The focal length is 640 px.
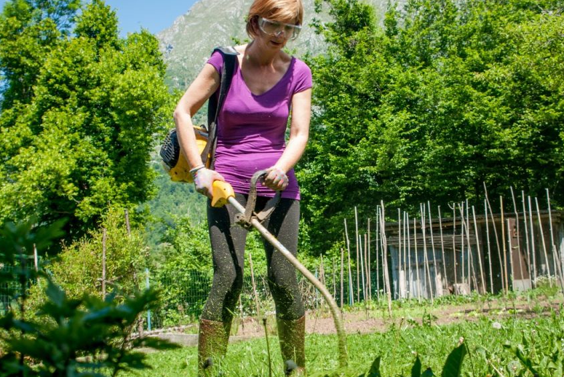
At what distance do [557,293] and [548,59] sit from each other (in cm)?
536

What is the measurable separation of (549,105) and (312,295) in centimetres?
1268

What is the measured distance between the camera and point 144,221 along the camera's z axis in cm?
2288

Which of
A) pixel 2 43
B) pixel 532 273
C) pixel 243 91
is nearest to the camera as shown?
pixel 243 91

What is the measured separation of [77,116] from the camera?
21985 mm

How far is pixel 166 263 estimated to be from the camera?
71.0ft

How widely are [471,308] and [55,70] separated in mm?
17218

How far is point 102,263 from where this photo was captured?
41.1 feet

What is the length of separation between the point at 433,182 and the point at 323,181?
4544 millimetres

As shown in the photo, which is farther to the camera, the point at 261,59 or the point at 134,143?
the point at 134,143

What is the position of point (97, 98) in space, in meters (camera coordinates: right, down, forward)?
(-6.47, -3.17, 22.52)

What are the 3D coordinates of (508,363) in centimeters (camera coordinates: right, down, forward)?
(87, 67, 243)

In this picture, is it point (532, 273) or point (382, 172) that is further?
point (382, 172)

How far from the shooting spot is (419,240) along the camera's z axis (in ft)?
68.1

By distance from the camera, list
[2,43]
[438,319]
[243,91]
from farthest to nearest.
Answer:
[2,43] → [438,319] → [243,91]

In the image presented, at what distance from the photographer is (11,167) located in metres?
21.8

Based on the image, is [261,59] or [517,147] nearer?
[261,59]

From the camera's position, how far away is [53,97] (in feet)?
74.0

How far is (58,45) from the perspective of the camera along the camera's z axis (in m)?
23.6

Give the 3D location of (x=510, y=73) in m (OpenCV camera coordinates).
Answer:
(5.79, -2.93, 16.05)

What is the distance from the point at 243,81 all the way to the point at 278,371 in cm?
132

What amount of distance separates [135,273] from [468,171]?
1455cm

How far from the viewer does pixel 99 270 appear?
1283 cm
